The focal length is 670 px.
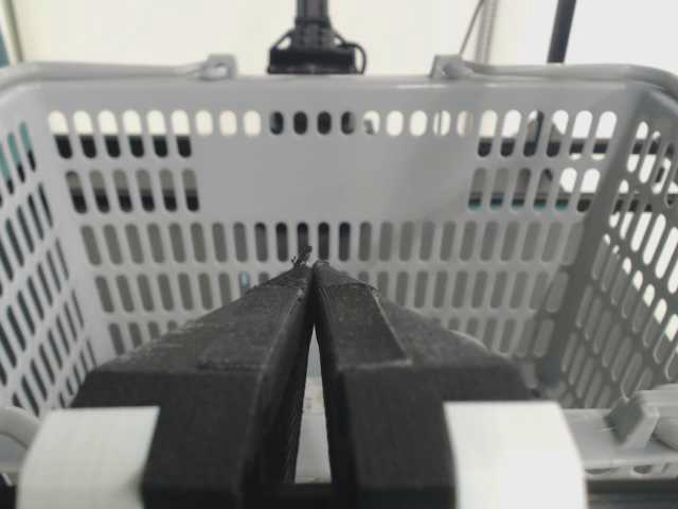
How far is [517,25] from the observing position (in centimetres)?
97.6

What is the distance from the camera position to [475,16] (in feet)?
3.12

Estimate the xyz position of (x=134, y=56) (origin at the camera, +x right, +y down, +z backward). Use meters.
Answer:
(-0.286, -0.286, -0.997)

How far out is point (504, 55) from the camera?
1000 mm

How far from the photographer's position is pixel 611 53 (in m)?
1.01

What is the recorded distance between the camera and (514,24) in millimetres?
975

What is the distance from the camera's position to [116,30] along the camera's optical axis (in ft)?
3.21

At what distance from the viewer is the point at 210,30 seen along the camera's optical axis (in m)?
0.97

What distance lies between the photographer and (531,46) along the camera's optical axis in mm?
993

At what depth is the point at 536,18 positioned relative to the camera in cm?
97.1
